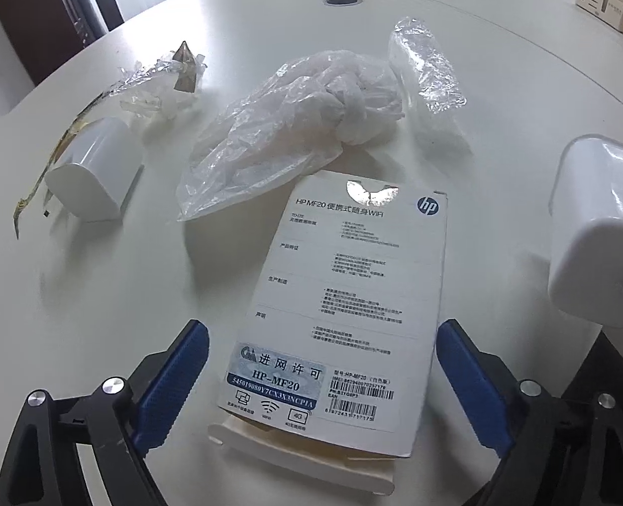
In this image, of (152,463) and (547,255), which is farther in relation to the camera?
(547,255)

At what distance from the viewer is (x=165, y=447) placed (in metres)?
0.123

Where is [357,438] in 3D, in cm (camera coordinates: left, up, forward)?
(-1.4, -5.9, 8.5)

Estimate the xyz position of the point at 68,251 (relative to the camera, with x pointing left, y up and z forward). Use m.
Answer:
(0.198, 0.000, 0.194)

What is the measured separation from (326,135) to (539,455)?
168 millimetres

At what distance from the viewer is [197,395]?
0.136 meters

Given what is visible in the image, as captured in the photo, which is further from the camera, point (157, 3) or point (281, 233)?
point (157, 3)

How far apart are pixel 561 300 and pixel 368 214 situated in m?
0.091

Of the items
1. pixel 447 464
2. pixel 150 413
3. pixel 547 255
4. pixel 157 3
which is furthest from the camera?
pixel 157 3

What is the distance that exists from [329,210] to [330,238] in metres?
0.014

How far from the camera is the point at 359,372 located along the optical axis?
0.312 ft

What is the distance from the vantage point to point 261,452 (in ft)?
0.335

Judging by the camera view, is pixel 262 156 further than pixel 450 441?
Yes

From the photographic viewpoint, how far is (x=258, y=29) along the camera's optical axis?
1.111 feet

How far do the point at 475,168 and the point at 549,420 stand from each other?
16.9 centimetres

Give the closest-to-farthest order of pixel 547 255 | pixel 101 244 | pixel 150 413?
1. pixel 150 413
2. pixel 547 255
3. pixel 101 244

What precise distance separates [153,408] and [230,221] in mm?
130

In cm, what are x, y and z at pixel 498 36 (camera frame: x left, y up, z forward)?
(-25.1, 29.3, 28.4)

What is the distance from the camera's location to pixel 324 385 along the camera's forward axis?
94 millimetres

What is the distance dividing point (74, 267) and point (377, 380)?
225 mm

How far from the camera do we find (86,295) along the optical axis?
0.562 ft

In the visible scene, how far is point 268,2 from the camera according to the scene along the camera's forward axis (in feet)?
1.362

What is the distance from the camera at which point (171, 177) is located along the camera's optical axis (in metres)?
0.211
